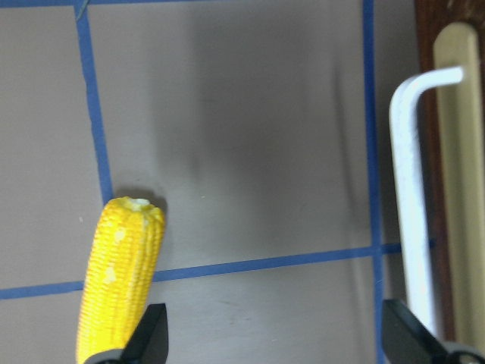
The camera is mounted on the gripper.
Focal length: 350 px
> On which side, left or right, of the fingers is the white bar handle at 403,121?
Right
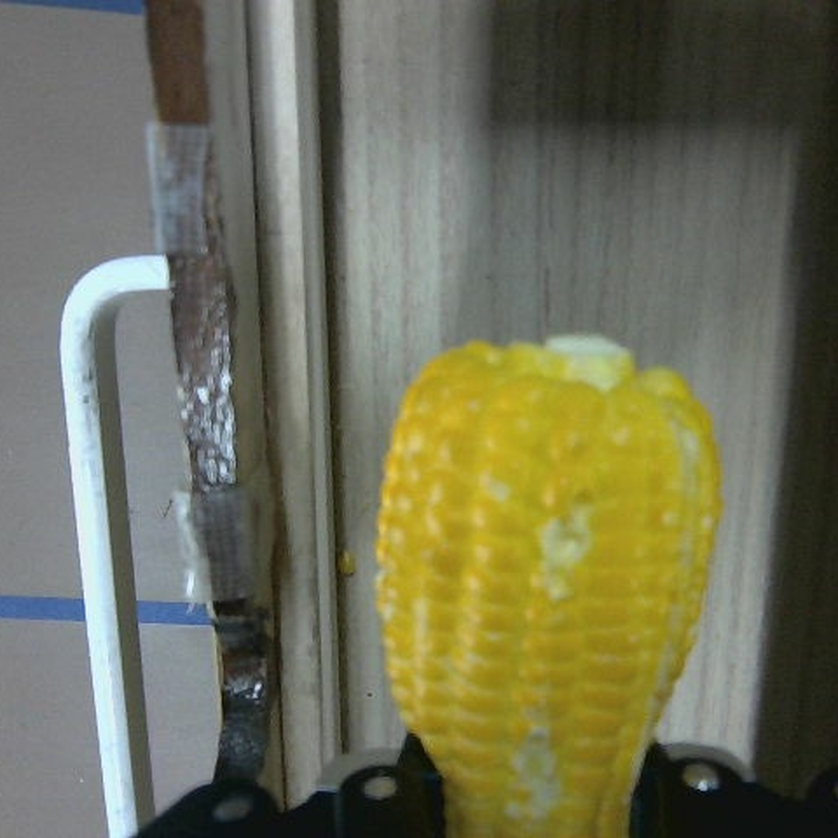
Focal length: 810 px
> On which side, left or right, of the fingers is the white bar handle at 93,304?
Left
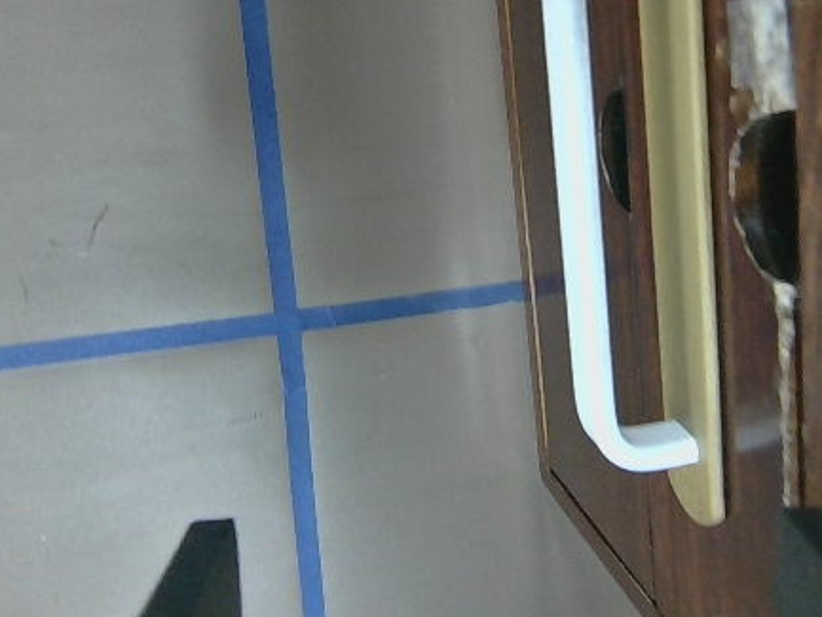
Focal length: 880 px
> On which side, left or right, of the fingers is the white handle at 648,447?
Right
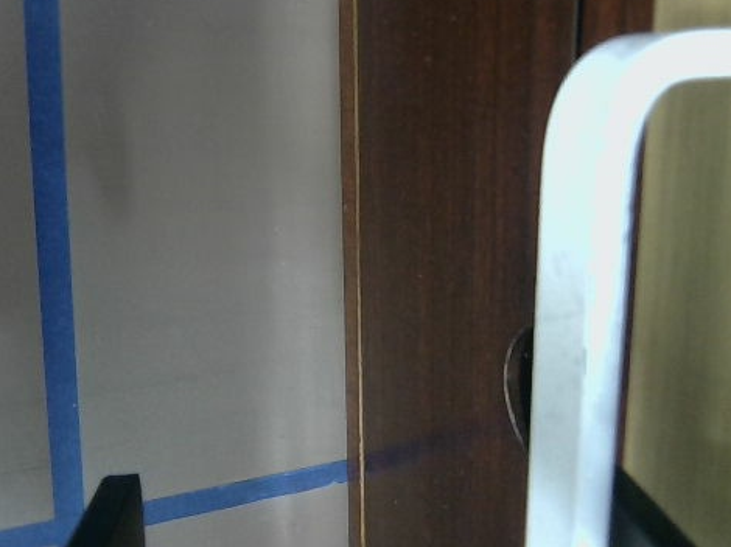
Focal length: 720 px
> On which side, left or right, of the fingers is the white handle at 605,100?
Right
